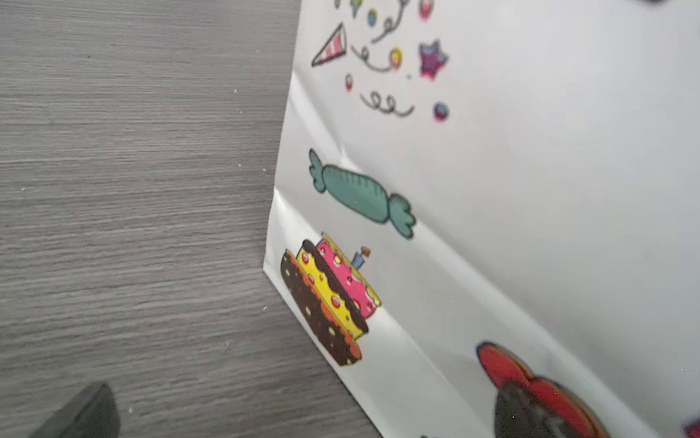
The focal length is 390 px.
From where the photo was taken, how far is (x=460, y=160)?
0.097 metres

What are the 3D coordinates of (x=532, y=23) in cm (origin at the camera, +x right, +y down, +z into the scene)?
(3.4, -3.5, 7.6)

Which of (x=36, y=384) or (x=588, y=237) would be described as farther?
(x=36, y=384)

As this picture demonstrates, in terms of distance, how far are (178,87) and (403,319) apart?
0.223 metres

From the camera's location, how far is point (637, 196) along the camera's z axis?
0.242 ft

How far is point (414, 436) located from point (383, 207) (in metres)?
0.081

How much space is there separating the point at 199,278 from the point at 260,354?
45 millimetres

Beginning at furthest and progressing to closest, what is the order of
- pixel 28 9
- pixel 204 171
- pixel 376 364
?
pixel 28 9 > pixel 204 171 > pixel 376 364

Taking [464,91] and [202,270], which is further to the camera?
[202,270]

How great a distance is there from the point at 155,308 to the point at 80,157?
10.0cm

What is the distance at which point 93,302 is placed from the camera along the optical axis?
163 mm

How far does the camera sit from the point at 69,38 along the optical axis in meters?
0.258

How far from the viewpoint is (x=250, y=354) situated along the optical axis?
17.4 cm

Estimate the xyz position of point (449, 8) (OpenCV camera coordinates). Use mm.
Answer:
(21, -43, 87)

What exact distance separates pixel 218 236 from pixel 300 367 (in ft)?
0.245

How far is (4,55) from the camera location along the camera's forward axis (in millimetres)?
229

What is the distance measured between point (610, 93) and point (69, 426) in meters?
0.116

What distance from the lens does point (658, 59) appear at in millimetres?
66

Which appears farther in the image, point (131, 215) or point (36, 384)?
point (131, 215)

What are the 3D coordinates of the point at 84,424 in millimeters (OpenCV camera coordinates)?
(-57, 41, 80)

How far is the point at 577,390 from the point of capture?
93 millimetres

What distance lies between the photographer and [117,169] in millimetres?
205

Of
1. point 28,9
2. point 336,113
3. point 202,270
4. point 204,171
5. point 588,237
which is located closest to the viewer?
point 588,237
